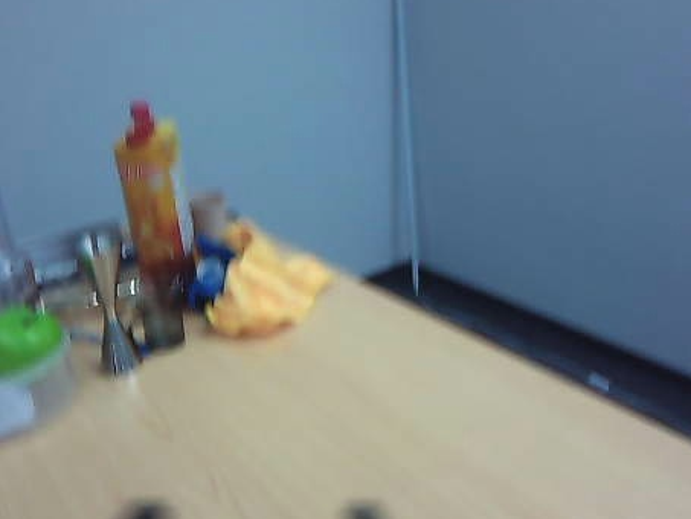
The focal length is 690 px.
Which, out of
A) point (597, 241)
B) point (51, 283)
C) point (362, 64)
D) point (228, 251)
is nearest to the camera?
point (228, 251)

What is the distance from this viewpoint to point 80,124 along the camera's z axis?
179.6cm

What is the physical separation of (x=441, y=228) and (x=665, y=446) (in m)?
1.96

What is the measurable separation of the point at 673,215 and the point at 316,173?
42.95 inches

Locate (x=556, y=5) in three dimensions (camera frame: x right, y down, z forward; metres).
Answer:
(0.571, -0.691, 1.911)

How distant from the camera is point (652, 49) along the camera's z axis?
1743mm

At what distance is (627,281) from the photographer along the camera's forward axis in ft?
6.69

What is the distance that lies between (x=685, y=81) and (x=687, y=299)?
581 millimetres

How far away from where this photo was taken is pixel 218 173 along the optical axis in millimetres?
2098

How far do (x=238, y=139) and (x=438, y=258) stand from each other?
95.7 cm

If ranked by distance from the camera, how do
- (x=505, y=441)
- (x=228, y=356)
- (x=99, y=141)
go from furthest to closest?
(x=99, y=141) > (x=228, y=356) > (x=505, y=441)

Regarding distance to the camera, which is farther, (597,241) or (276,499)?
(597,241)

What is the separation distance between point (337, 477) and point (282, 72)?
5.540 ft

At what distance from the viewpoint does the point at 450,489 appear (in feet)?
2.06

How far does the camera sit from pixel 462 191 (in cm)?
244.7

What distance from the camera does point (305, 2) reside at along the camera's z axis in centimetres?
211.8

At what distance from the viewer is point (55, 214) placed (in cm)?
181.8

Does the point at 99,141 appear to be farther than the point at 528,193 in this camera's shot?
No

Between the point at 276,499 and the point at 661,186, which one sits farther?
the point at 661,186

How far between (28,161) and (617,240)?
1617 mm

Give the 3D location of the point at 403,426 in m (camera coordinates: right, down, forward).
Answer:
(0.059, 0.172, 0.715)

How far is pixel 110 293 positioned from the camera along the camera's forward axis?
0.87 metres

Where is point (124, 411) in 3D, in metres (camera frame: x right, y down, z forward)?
(-0.249, 0.171, 0.775)
